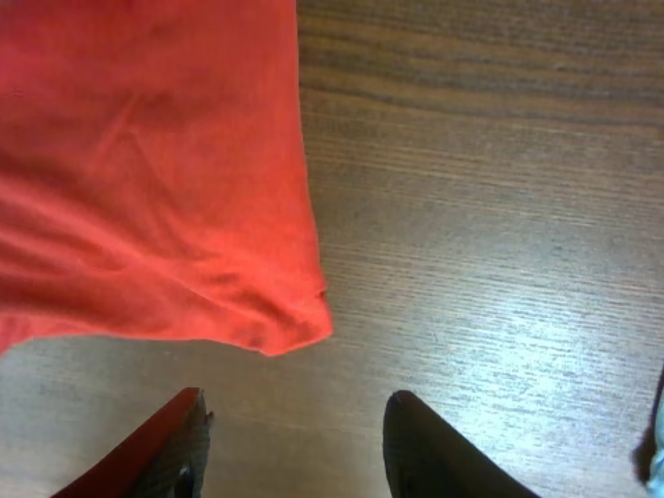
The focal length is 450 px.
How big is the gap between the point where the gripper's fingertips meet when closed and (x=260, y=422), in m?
0.179

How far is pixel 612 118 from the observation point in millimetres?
194

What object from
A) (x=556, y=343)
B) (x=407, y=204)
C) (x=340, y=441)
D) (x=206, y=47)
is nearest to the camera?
(x=206, y=47)

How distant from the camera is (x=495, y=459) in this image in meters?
0.258

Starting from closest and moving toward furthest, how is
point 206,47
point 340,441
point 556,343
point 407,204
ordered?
point 206,47
point 407,204
point 556,343
point 340,441

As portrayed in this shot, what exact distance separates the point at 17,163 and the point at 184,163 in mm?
84

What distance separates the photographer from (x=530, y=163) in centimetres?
20.1

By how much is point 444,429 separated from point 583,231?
16.9cm

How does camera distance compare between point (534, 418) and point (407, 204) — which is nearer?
point (407, 204)

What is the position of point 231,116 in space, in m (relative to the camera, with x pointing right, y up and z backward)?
(-0.044, 0.058, -0.193)

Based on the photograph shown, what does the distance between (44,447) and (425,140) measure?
296mm

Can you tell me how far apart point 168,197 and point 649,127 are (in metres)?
0.209

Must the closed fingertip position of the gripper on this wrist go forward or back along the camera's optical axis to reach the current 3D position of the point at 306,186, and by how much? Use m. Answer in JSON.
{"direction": "forward", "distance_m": 0.113}

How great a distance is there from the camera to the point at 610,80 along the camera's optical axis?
18.9 centimetres

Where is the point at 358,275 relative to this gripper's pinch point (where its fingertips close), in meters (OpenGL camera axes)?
(0.021, 0.021, -0.128)

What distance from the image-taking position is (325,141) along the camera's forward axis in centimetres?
20.1

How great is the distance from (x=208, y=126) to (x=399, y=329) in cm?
13.6

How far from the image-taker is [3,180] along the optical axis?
204 millimetres

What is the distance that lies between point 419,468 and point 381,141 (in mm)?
150

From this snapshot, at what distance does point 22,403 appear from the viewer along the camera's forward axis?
0.860ft

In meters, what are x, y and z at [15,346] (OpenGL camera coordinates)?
(-0.186, -0.057, -0.248)

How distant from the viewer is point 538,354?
9.18 inches

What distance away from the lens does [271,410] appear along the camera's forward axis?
0.254 m

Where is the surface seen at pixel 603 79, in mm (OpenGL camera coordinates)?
(109, 68, -189)

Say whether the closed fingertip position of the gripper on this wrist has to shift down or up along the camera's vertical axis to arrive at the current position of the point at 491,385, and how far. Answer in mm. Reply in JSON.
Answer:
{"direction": "down", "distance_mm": 36}

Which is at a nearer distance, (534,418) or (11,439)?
(534,418)

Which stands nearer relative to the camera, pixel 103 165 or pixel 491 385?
pixel 103 165
